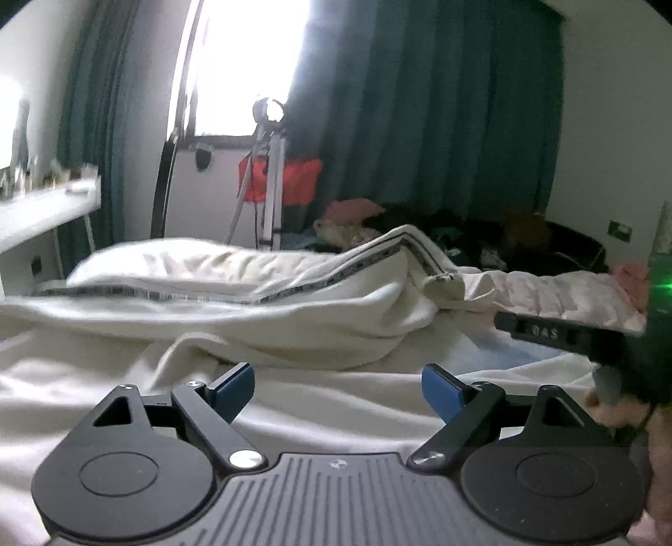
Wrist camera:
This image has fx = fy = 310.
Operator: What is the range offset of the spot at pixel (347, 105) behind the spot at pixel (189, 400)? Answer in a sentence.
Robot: The spot at pixel (347, 105) is farther from the camera than the spot at pixel (189, 400) by 124.6 cm.
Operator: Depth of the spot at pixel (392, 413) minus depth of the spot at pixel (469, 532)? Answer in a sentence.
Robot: The spot at pixel (392, 413) sits deeper in the scene than the spot at pixel (469, 532), by 23.1 cm.
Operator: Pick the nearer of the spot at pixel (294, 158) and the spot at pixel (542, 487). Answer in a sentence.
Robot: Of the two, the spot at pixel (294, 158) and the spot at pixel (542, 487), the one nearest the camera is the spot at pixel (542, 487).
